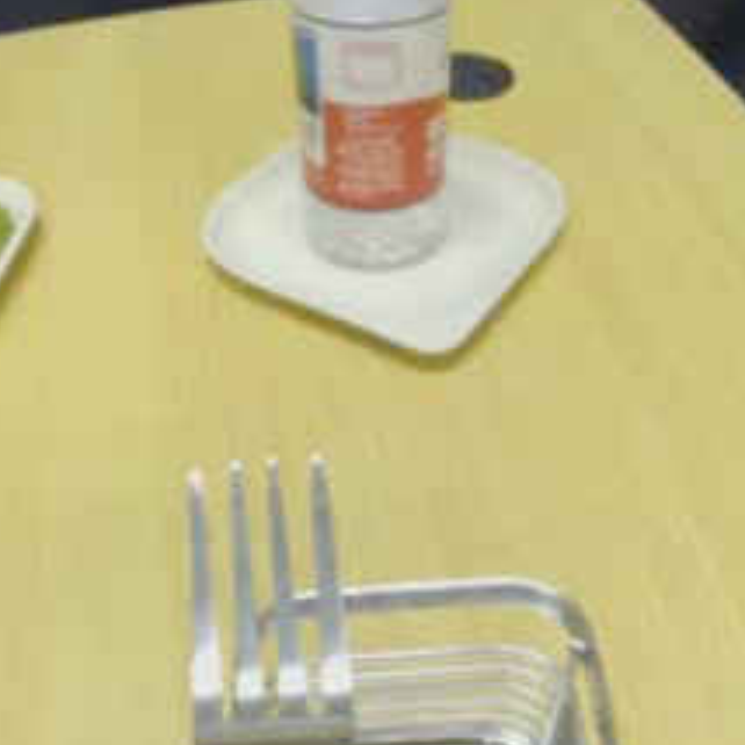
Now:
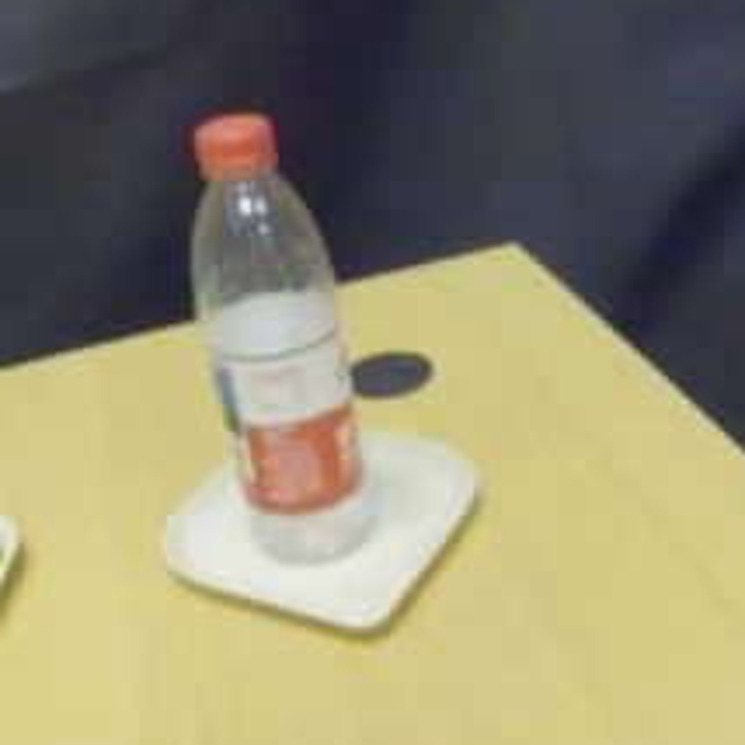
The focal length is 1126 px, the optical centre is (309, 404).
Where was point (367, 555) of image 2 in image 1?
[438, 269]
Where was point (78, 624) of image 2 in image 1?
[94, 317]
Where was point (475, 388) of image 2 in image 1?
[558, 107]
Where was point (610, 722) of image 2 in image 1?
[697, 497]
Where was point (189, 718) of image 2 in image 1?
[216, 438]
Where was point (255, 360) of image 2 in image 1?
[348, 28]
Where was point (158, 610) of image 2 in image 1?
[190, 307]
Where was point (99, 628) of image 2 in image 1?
[119, 323]
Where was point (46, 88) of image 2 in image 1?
out of view
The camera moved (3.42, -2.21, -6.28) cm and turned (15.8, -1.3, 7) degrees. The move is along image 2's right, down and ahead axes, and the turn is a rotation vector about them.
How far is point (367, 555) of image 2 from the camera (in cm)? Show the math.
Match in image 1: (438, 269)
Lens distortion: too large to triangulate
Depth by eye ≈ 52.7 cm
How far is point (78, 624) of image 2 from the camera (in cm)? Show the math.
Match in image 1: (94, 317)
Lens distortion: too large to triangulate
Depth by eye ≈ 52.9 cm
